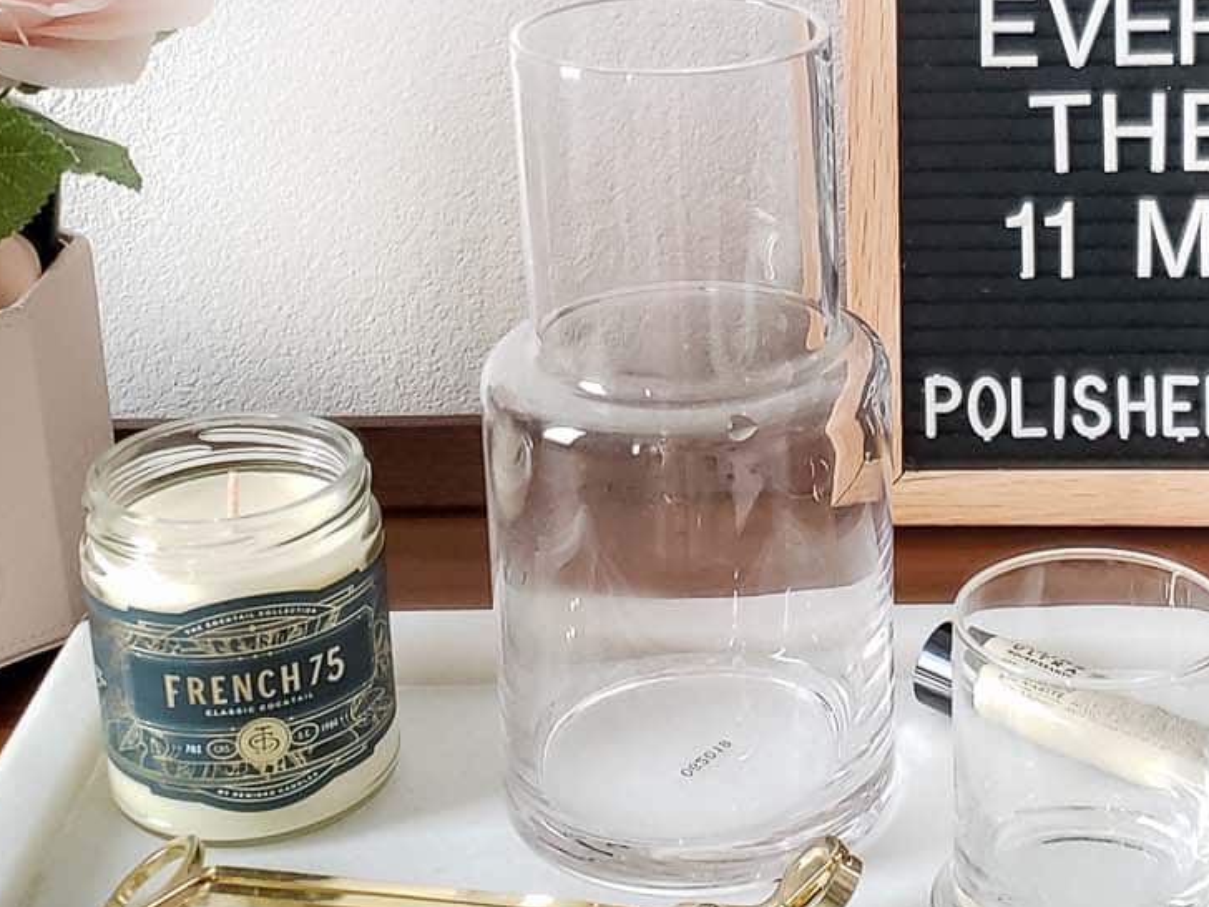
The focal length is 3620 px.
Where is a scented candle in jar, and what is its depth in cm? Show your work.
Location: (238, 627)
Opposite edges: (225, 419), (254, 838)
Size in the image = sqrt((254 - 225)^2 + (838 - 419)^2) = 420 px
Real size ≈ 10.8 cm
Depth = focal length * real size / size in the image = 3620 * 10.8 / 420 = 93.1 cm
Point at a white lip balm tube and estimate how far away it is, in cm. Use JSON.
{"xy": [1110, 728], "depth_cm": 92.7}
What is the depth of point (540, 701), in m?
0.972
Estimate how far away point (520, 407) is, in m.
0.964
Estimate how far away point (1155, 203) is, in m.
1.092
